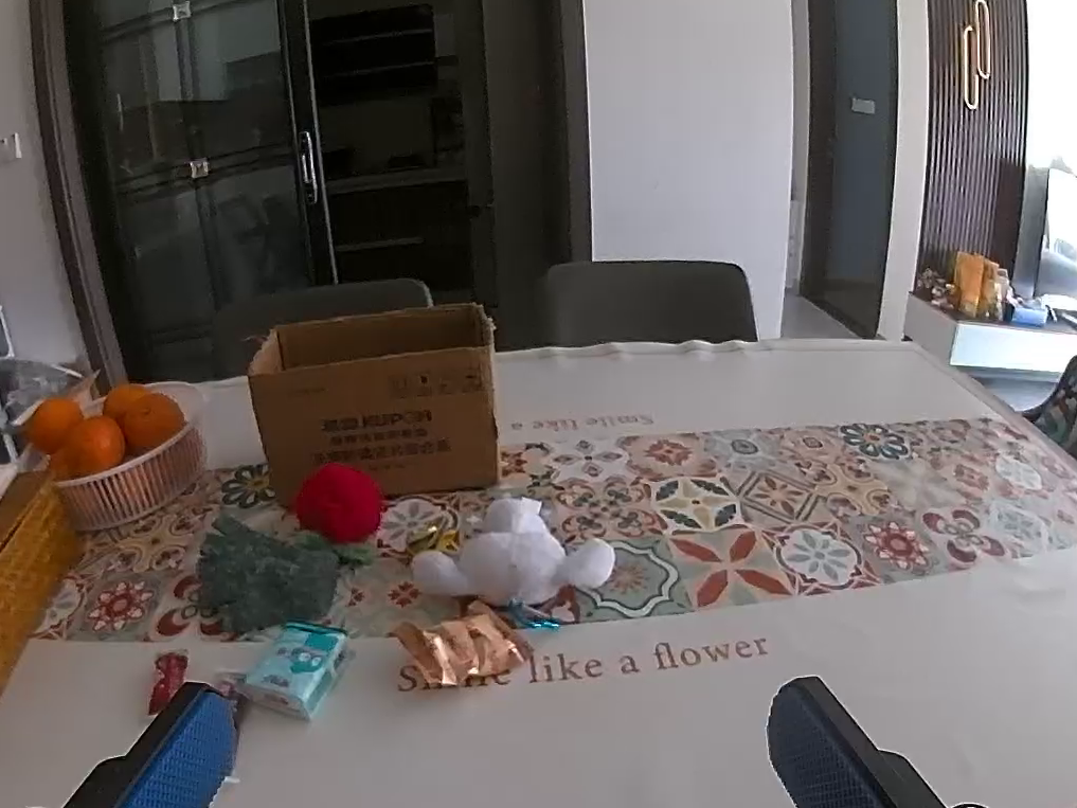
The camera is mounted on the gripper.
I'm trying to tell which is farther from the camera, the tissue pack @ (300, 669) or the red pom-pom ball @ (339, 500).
red pom-pom ball
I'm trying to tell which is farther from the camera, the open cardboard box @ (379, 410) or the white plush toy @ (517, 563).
open cardboard box
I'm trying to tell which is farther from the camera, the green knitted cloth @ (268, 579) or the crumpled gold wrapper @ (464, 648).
green knitted cloth
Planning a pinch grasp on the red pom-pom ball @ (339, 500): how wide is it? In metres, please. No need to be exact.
0.08
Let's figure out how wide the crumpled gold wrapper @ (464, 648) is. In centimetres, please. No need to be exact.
5
